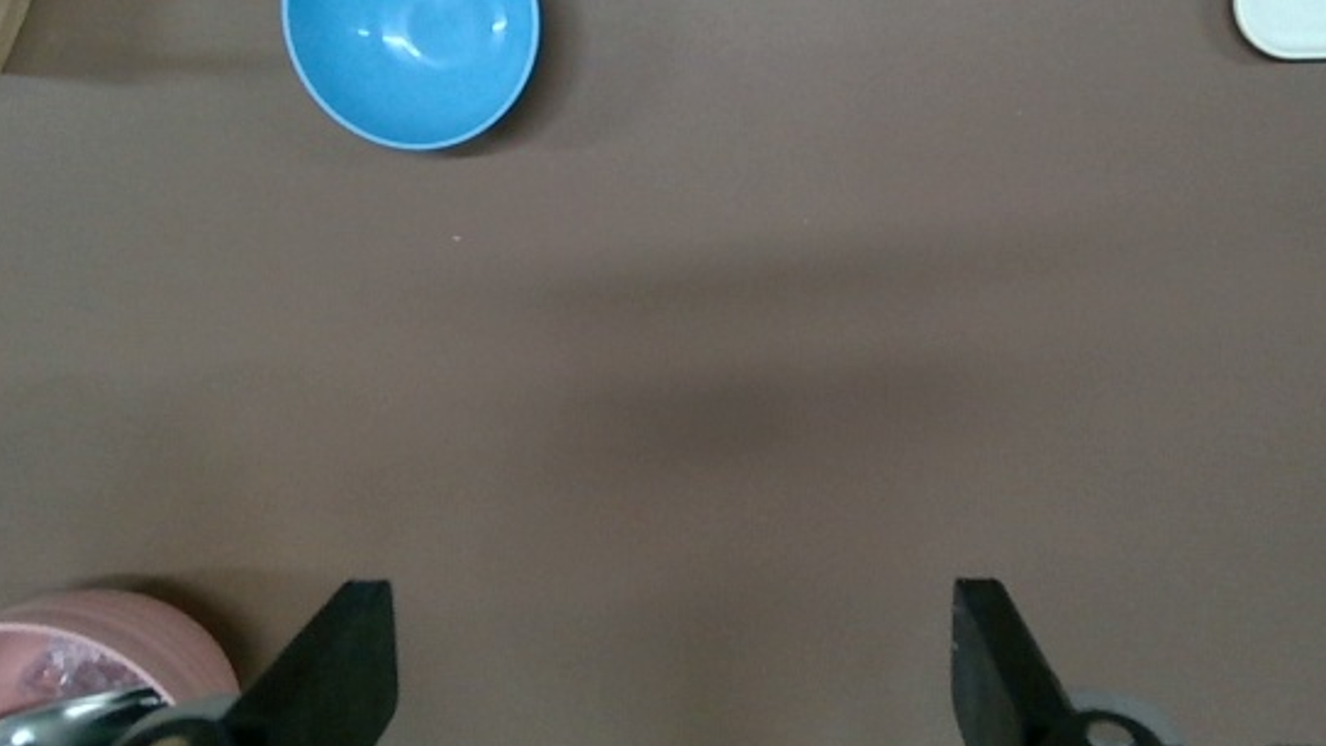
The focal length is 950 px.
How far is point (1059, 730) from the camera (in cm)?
10.8
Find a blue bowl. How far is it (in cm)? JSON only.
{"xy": [413, 6], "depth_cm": 51.8}
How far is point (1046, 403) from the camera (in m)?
0.562
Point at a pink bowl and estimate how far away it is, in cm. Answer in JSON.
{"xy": [135, 632], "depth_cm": 53.9}
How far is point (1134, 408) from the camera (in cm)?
56.0
